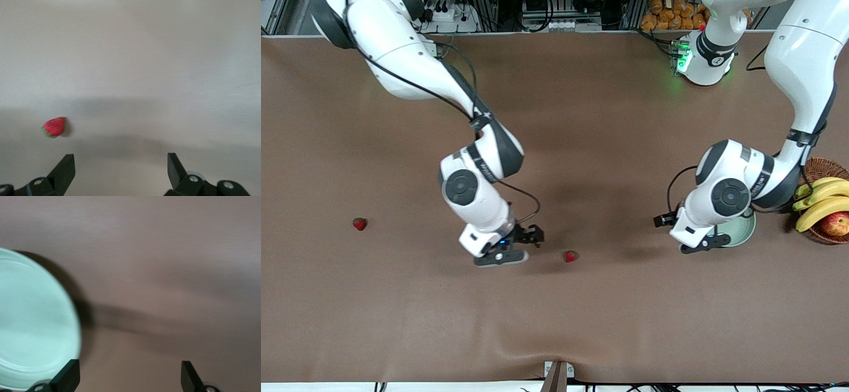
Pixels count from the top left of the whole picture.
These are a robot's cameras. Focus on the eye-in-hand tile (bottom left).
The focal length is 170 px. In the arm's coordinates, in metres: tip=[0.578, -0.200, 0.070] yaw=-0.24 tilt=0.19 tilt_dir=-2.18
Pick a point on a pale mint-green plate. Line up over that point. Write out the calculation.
Pale mint-green plate: pixel (29, 330)
Spot straight below the gripper: (137, 336)
Gap right in the picture ≈ -0.153 m
Gap up in the picture ≈ 0.008 m
Picture right, in the arm's axes = (cos(yaw), sin(yaw)) = (cos(-0.24), sin(-0.24)) = (0.971, -0.238)
Picture up, in the arm's axes = (-sin(yaw), cos(yaw)) = (0.238, 0.971)
Move = gap right * picture right + gap up * picture up = -0.153 * (0.971, -0.238) + 0.008 * (0.238, 0.971) = (-0.147, 0.044) m
Goal = tip + move = (0.578, -0.200) + (-0.147, 0.044) = (0.431, -0.156) m
Length of the move = sqrt((-0.147)^2 + 0.044^2) = 0.153 m
Already lined up (within 0.02 m)? 0.153 >= 0.02, so no
